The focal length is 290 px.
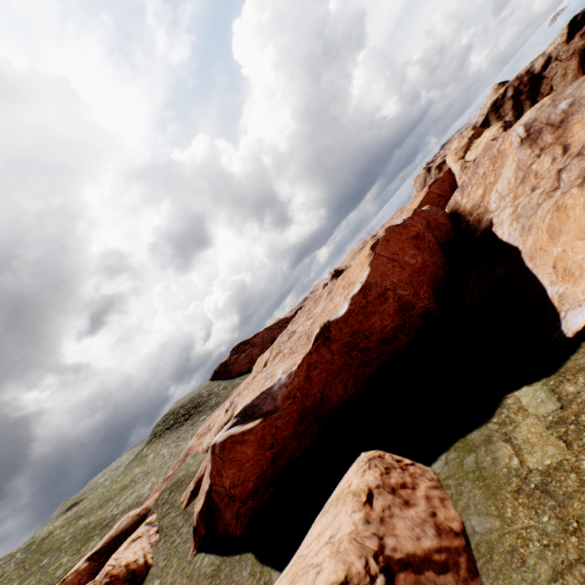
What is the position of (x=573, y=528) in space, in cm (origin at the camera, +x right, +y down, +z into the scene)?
(860, 723, 895)

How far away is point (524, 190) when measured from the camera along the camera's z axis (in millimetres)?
25453

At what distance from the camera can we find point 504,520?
10312 mm

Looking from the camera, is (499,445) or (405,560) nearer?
(405,560)

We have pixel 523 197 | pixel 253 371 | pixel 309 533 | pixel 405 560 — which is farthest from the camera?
pixel 253 371

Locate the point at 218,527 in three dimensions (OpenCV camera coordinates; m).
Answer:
(-5.10, 16.31, 20.27)

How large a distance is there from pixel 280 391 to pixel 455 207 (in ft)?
108

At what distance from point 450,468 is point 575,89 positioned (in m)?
30.6

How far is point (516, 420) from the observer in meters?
13.2

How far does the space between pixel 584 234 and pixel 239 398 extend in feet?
81.4

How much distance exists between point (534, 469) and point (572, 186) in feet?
53.9

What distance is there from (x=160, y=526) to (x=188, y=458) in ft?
31.6

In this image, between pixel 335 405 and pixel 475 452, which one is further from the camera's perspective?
pixel 335 405

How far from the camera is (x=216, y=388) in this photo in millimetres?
60156

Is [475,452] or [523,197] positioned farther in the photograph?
[523,197]

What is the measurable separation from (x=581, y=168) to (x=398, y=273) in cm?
1269

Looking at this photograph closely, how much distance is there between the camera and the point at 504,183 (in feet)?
94.7

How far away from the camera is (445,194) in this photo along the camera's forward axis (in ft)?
160

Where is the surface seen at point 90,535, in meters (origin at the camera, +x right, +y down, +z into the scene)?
(-23.17, 27.90, 33.62)

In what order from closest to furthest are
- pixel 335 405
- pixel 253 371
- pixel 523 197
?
1. pixel 335 405
2. pixel 523 197
3. pixel 253 371

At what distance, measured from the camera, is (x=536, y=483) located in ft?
34.9

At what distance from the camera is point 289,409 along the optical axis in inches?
804

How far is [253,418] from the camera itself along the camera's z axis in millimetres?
20641
